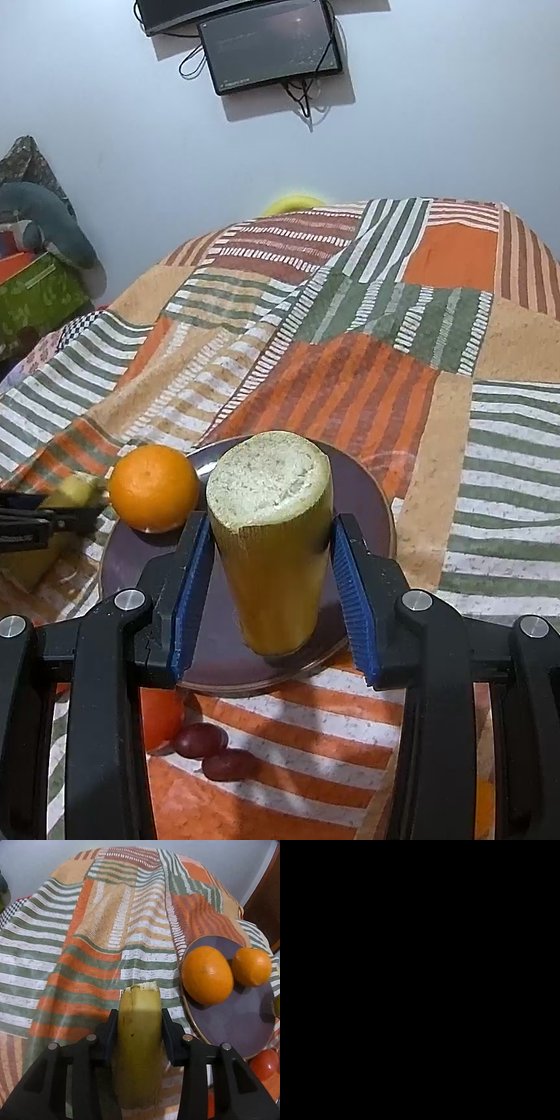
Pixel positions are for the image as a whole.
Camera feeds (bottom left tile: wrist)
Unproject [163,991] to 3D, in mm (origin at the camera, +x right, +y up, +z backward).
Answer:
(26, -13, -145)

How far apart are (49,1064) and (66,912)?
0.723 feet

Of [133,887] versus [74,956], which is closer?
[74,956]

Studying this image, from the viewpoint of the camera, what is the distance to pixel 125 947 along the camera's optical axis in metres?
0.158

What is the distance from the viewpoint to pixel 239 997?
15.3 centimetres

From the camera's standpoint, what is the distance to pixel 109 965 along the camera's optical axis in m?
0.157

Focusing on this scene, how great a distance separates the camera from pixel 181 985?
0.140 m

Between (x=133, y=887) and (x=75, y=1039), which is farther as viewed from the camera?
(x=133, y=887)

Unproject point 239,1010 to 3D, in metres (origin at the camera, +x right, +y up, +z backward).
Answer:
(0.140, -0.043, -0.144)

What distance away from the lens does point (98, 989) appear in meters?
0.138

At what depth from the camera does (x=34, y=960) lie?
0.420ft

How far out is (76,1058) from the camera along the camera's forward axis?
0.056 metres

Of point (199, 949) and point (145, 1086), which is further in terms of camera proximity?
point (199, 949)

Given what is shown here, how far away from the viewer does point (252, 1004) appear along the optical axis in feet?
0.491

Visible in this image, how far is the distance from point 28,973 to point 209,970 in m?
0.201

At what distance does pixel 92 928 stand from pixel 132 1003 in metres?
0.112

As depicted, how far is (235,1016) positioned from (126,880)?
344 mm
